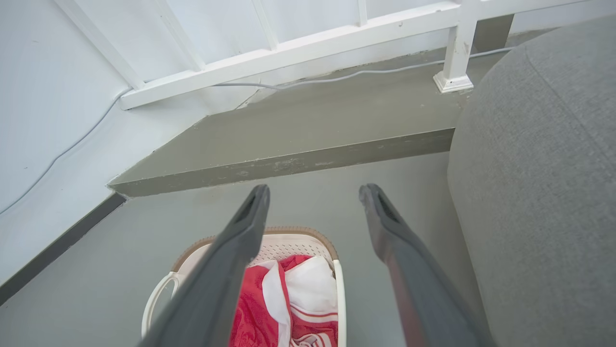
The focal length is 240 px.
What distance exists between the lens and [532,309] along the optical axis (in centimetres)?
18.2

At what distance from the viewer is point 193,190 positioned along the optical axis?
0.704 meters

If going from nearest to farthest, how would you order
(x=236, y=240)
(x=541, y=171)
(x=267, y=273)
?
(x=236, y=240), (x=541, y=171), (x=267, y=273)

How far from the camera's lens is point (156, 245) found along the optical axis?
2.017ft

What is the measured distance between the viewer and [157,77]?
662 mm

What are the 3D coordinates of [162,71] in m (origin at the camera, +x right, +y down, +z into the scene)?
(-0.425, -0.289, 0.666)

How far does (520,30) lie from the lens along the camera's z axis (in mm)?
629

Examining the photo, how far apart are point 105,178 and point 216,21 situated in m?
0.588

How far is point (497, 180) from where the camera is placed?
231 millimetres

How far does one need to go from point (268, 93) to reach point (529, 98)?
0.713 metres

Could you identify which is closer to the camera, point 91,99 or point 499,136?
point 499,136

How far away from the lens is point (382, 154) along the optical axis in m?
0.563

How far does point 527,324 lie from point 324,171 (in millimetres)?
462

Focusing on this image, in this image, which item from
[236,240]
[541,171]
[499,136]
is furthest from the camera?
[499,136]

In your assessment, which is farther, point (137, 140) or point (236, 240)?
point (137, 140)

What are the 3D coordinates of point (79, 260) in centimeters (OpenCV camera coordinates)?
(-68.8, 26.5, 66.3)

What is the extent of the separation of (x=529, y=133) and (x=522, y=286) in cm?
13.3

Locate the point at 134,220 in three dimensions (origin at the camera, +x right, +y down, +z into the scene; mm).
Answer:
(-534, 149, 700)

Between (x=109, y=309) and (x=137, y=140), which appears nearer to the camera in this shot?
(x=109, y=309)

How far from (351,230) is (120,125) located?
706mm

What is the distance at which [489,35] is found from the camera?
61.0 cm

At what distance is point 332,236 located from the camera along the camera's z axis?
49.3 cm

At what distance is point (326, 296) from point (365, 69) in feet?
2.112
